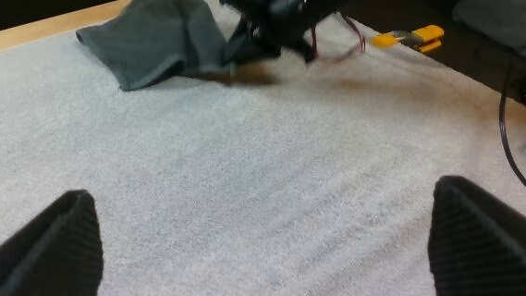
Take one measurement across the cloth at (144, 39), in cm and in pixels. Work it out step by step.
True size ≈ 16.8 cm
Endpoints: (91, 50), (216, 26)
Apparent size = √((216 − 91)² + (50 − 26)²) = 127 px
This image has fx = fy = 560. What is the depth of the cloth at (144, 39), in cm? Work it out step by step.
Depth = focal length × true size / apparent size = 560 × 16.8 / 127 = 74.1 cm
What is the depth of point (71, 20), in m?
0.818
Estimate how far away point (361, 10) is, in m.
1.461
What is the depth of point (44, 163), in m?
0.569
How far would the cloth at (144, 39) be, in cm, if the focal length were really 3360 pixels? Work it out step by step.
Depth = focal length × true size / apparent size = 3360 × 16.8 / 127 = 444.5 cm
